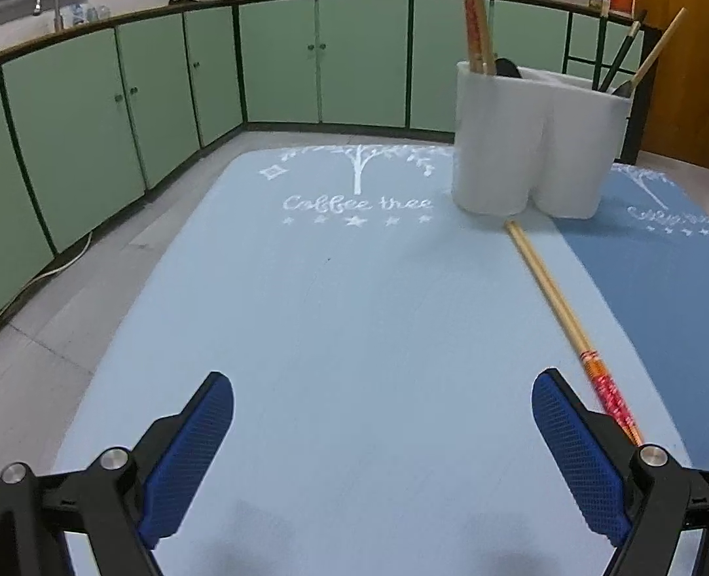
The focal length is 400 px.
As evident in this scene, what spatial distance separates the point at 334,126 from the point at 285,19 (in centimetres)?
64.7

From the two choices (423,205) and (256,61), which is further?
(256,61)

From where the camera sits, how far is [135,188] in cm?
140.0

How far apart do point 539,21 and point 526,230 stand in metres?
1.663

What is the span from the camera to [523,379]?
20.0 centimetres

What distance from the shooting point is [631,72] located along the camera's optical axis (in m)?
1.325

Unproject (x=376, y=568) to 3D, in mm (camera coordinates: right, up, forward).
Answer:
(6, -112, 131)

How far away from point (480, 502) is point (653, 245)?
0.291 meters

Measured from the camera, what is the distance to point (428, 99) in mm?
1764

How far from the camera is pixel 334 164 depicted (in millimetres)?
414

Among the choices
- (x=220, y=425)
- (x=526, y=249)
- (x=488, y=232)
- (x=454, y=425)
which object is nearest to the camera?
(x=220, y=425)

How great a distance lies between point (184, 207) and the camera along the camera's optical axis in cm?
145.2

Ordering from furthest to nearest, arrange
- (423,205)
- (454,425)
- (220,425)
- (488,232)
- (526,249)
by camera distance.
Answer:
(423,205) → (488,232) → (526,249) → (454,425) → (220,425)

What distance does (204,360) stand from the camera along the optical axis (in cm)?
21.8

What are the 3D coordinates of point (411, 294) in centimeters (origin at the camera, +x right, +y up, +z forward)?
(3.7, -0.4, 25.7)

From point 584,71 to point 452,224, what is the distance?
1.732 meters

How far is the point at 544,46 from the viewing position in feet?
4.639

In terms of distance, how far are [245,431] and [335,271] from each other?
0.131 metres

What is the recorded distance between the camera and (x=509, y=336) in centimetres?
22.5

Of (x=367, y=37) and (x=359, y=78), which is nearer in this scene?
(x=367, y=37)

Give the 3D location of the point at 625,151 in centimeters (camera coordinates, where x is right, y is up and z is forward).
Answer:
(133.9, 66.2, 157.5)

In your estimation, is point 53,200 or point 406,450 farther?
point 53,200

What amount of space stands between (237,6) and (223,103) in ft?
1.807
